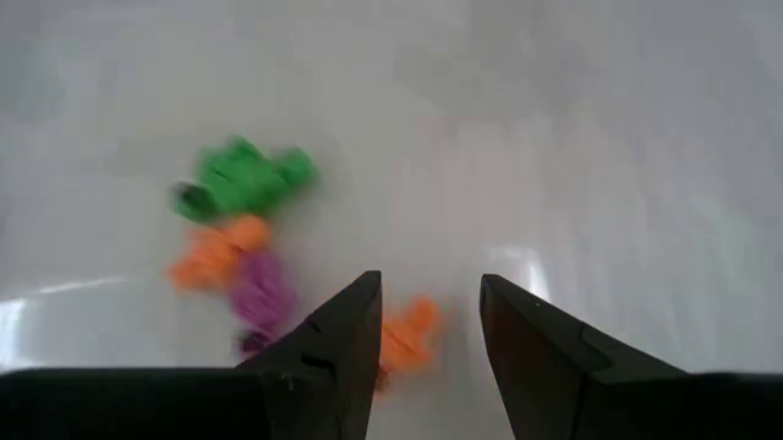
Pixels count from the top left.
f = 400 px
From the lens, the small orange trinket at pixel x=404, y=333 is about 0.135 meters away.
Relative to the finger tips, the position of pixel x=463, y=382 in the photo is lower.
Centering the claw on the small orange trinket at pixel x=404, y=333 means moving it 0.007 meters left and 0.027 meters down.
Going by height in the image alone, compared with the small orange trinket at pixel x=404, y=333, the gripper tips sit higher.
